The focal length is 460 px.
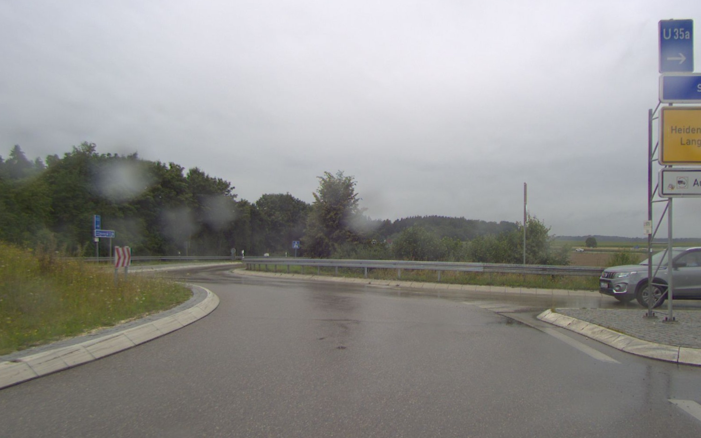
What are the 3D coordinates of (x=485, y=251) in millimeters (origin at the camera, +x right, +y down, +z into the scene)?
(6252, 1484, 21276)

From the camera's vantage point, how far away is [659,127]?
8.37 m

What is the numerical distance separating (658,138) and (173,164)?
199 feet

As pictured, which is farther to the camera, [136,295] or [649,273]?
[136,295]

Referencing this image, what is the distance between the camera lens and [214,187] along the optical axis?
65979 mm

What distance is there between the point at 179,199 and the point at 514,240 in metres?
48.0

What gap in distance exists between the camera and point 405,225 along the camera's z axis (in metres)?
24.7

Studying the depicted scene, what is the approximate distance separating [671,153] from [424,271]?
474 inches

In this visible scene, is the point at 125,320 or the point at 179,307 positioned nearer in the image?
the point at 125,320

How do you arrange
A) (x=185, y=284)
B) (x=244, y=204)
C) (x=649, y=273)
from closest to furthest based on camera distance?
(x=649, y=273) → (x=185, y=284) → (x=244, y=204)

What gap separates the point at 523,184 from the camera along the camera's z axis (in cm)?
1736

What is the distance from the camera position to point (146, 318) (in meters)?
7.29

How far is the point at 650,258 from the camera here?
8427 mm

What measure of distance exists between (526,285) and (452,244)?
9348 millimetres

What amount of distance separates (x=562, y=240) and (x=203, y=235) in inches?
2240

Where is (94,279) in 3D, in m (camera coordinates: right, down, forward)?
(-6.40, 1.45, 11.49)

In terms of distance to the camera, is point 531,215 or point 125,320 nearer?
point 125,320

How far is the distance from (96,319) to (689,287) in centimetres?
1393

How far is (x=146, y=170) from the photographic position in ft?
189

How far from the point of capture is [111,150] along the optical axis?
176ft

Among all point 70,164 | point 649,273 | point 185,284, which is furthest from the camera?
point 70,164

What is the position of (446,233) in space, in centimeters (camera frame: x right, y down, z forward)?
(573, 86, 2753)

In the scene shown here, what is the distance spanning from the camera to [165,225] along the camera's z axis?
209 ft
